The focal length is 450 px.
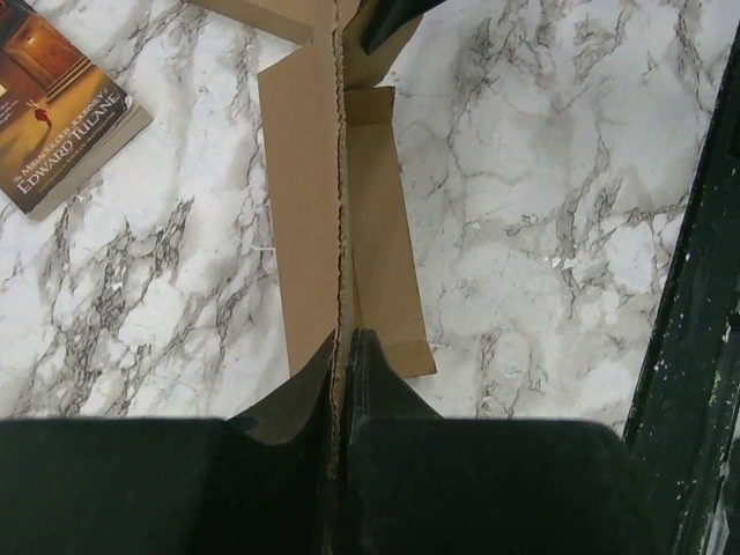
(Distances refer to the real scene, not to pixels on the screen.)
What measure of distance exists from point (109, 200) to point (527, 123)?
0.357m

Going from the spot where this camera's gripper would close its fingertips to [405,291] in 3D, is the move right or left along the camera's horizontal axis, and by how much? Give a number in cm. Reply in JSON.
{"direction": "right", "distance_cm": 3.1}

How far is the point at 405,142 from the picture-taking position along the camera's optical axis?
1.247 ft

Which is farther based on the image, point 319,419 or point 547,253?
point 547,253

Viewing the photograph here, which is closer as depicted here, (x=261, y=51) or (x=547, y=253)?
(x=547, y=253)

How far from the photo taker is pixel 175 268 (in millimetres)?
360

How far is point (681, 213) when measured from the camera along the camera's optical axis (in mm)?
360

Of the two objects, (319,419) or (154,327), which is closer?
(319,419)

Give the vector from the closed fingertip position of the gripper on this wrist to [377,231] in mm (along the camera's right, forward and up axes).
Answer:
(10, 201, 58)

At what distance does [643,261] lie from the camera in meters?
0.352

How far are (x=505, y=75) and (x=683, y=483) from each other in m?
0.346

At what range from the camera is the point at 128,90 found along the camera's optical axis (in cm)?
39.9

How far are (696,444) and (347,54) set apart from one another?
35.6 cm

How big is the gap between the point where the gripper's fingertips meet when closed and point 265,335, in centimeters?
21.2

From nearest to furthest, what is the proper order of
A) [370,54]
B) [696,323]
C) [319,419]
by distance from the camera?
1. [319,419]
2. [370,54]
3. [696,323]

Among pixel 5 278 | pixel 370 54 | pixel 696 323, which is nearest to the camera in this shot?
pixel 370 54

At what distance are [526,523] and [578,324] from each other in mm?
345

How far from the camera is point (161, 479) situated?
0.031 metres

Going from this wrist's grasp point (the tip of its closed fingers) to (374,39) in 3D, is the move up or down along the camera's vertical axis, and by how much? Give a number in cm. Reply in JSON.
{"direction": "up", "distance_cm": 16.1}

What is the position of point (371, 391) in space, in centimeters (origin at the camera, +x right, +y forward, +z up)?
(-0.1, 9.1, -2.2)

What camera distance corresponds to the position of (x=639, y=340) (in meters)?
0.338

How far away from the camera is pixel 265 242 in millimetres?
363

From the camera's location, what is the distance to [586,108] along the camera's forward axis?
1.257ft

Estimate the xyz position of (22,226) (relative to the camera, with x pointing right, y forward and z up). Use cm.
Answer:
(-29.3, 37.3, 4.8)

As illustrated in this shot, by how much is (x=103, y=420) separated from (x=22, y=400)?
0.401 m

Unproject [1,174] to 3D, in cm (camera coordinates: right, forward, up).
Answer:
(-30.6, 36.8, 9.0)

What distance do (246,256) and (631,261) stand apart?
0.303 meters
